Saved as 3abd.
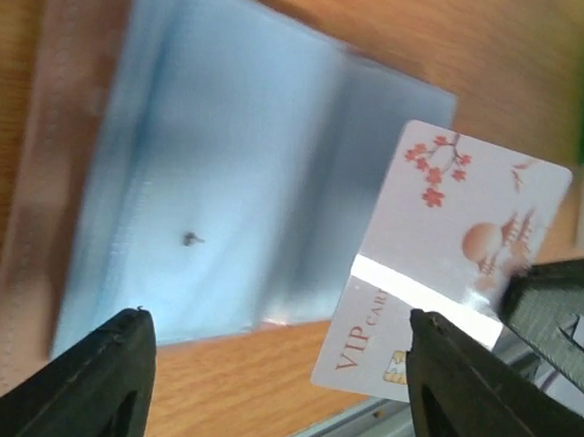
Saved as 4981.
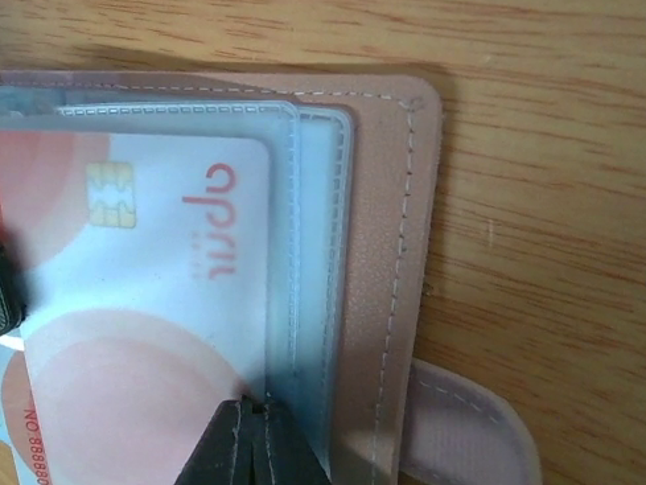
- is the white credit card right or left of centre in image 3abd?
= right
